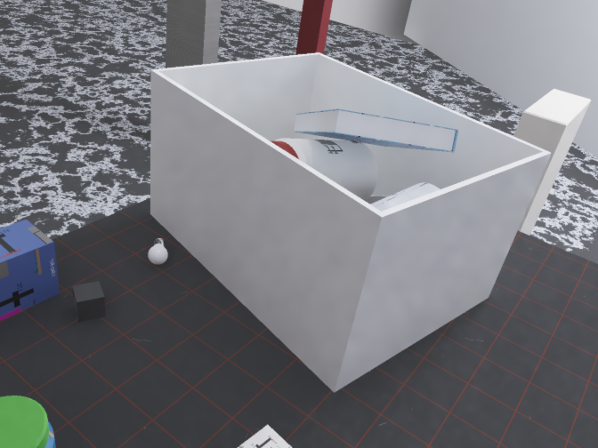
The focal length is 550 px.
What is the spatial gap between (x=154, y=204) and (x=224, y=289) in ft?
0.627

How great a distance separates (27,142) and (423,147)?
2232mm

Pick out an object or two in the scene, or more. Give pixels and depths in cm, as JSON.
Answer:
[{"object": "bulb", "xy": [157, 252], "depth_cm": 70.0}, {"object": "book", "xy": [376, 130], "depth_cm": 56.9}]

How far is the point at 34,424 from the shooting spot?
37.0 centimetres

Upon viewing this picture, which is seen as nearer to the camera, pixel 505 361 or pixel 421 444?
pixel 421 444

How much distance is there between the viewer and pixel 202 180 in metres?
0.672

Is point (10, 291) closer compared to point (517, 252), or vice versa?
point (10, 291)

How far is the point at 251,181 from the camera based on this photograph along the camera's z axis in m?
0.594

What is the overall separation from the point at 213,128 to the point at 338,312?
25.4 centimetres

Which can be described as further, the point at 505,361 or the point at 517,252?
the point at 517,252

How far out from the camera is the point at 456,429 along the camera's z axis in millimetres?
565

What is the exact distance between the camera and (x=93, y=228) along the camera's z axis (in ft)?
2.500

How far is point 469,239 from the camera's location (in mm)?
616

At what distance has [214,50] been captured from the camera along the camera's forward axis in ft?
7.594

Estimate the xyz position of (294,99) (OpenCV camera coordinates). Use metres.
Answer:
(-0.008, -0.203, 0.887)

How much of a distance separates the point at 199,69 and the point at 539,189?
1330mm

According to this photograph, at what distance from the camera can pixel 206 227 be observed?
69.4cm

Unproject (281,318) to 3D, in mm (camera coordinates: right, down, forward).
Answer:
(-20, 107, 619)
